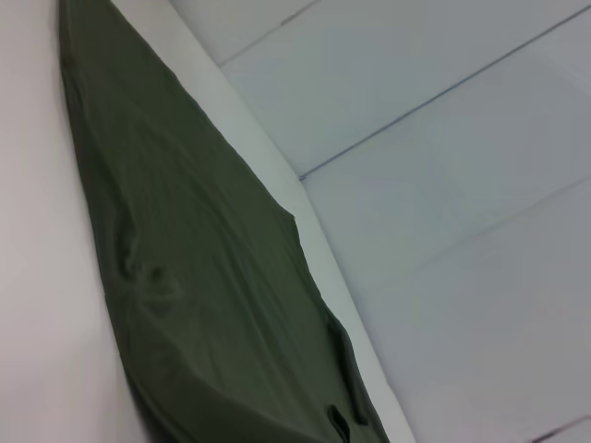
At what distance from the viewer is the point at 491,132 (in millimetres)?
1218

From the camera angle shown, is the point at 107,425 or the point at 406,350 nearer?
the point at 107,425

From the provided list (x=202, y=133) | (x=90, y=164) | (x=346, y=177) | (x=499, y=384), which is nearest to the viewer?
(x=90, y=164)

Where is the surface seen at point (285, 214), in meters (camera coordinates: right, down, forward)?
(-0.006, -0.017, 0.884)

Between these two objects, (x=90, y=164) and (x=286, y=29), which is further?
(x=286, y=29)

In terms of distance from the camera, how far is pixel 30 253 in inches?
10.32

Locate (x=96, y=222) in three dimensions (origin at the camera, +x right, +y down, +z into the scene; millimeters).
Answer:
(-113, -2, 331)

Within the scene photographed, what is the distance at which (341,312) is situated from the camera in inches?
37.40

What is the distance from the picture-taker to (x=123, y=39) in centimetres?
59.1

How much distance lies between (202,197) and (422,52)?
0.869 m

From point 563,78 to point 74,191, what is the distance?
1156 millimetres

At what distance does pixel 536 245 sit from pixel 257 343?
0.754m

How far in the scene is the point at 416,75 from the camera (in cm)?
127.9

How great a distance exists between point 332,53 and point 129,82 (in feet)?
2.395

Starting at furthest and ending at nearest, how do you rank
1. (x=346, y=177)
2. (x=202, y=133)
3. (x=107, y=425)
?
1. (x=346, y=177)
2. (x=202, y=133)
3. (x=107, y=425)

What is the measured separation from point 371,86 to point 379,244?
359mm

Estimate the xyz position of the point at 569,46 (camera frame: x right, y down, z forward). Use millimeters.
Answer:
(605, -389, 1230)

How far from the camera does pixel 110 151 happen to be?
39.8 cm

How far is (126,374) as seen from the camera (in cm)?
28.2

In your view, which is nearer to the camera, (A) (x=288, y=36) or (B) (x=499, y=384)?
(B) (x=499, y=384)

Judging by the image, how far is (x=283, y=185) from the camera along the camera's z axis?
1093mm

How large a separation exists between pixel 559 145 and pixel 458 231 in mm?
260

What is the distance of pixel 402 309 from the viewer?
1.097 meters
